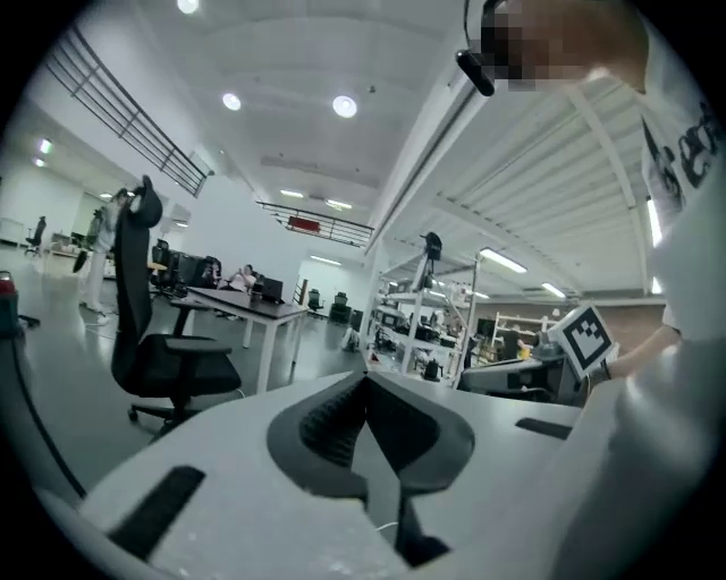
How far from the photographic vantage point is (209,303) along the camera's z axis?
998 mm

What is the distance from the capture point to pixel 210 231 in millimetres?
3765

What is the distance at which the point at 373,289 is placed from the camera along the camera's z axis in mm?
3442

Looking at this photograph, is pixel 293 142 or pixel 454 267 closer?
pixel 454 267

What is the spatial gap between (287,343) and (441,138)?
3540 mm

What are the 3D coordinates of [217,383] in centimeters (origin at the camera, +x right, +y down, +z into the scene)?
(-61.7, 40.8, 53.7)

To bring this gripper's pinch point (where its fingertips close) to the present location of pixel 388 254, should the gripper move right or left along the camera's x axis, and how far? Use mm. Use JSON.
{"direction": "right", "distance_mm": 552}

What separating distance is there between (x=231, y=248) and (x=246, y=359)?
3562mm

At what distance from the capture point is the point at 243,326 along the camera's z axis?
9.511ft

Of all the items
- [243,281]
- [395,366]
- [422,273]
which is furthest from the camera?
[243,281]

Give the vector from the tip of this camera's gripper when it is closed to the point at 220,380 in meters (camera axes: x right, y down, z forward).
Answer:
(-0.616, 0.344, 0.444)

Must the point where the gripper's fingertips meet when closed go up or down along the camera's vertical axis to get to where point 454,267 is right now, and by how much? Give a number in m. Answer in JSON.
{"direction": "up", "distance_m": 0.277}

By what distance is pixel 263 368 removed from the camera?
1013 millimetres

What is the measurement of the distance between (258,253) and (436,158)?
4402mm

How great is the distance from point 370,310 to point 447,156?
278.6 centimetres

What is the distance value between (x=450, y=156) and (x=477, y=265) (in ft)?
3.516

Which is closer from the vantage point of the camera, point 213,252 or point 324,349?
point 324,349

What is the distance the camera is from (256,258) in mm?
4039

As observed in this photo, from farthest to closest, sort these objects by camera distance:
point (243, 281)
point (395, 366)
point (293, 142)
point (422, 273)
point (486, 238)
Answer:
point (293, 142) → point (243, 281) → point (486, 238) → point (395, 366) → point (422, 273)

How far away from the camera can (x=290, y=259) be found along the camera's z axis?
4.263 meters

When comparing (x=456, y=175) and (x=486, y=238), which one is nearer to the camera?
(x=456, y=175)

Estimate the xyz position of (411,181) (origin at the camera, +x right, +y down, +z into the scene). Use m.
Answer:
(0.656, -1.446, 2.079)

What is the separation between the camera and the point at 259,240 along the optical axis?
406.8cm

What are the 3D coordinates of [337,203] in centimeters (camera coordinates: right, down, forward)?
(-134.8, -444.7, 845.0)

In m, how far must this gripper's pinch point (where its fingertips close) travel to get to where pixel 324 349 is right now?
3.131

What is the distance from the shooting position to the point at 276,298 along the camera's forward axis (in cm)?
179.1

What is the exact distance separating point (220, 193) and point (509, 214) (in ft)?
22.714
